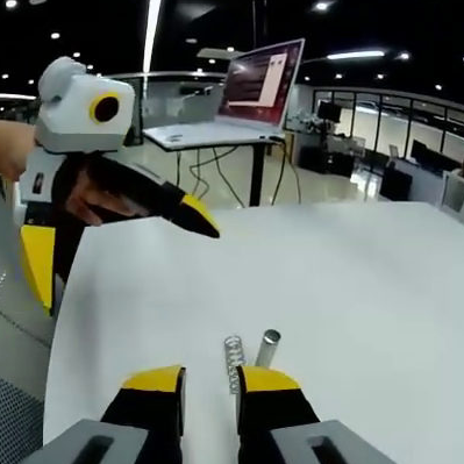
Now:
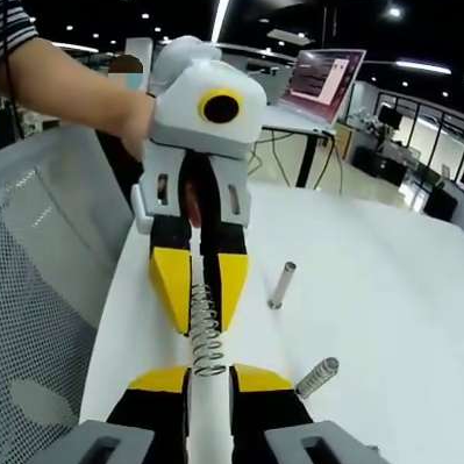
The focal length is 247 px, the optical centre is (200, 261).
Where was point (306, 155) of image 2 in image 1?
[255, 168]
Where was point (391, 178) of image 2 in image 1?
[340, 171]
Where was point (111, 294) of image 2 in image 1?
[52, 396]
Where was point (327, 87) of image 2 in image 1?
[267, 88]
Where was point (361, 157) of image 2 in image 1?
[307, 157]
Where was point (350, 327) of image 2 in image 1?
[357, 367]
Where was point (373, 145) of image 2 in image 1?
[317, 143]
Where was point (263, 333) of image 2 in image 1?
hidden
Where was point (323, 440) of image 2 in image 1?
on the gripper
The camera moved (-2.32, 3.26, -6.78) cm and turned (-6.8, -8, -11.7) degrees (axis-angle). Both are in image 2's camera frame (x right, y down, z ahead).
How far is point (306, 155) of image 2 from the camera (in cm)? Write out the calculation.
Same point in image 1: (255, 168)
Lens distortion: too large to triangulate
Depth by eye ≈ 72.8 cm
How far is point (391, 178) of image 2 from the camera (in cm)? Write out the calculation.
Same point in image 1: (340, 171)
Lens distortion: too large to triangulate
Depth by eye ≈ 345.5 cm
